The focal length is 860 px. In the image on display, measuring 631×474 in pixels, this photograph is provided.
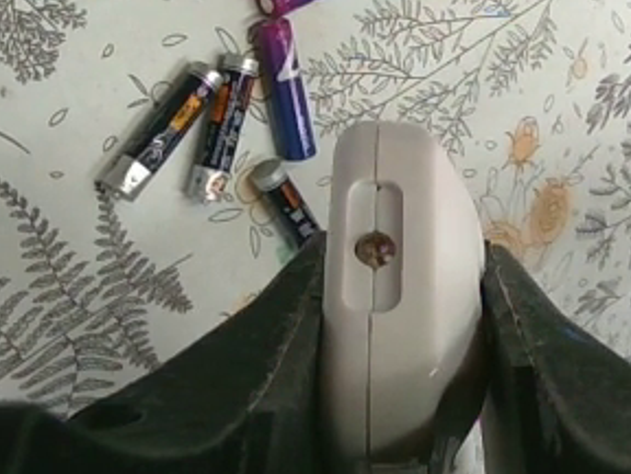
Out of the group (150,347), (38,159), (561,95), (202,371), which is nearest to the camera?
(202,371)

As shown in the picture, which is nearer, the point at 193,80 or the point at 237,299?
the point at 193,80

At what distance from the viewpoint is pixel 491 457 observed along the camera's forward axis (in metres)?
0.107

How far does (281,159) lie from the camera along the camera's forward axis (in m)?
0.271

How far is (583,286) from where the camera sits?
1.301ft

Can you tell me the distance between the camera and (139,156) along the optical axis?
232mm

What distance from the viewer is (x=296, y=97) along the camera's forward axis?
0.848ft

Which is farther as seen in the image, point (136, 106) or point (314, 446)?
point (136, 106)

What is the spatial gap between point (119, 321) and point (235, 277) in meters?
0.038

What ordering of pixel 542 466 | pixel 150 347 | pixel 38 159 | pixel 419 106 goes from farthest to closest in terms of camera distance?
pixel 419 106 → pixel 150 347 → pixel 38 159 → pixel 542 466

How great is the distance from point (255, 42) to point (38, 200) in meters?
0.076

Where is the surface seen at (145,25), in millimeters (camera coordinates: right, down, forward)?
(-45, -57, 233)

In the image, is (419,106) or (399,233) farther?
(419,106)

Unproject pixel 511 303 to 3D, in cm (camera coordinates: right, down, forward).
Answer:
(2.5, 0.8, 10.8)

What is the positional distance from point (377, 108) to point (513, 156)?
0.080 meters

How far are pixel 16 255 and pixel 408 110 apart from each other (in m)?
0.140

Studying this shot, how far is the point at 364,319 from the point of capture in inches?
4.16

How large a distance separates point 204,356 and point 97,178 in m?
0.149

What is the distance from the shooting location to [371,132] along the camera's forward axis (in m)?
0.118

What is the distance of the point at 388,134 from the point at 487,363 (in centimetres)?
3.3

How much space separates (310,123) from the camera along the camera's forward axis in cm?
26.5

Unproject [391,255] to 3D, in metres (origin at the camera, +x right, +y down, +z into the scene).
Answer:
(0.010, 0.002, 0.108)

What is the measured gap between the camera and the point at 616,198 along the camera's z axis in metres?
0.401
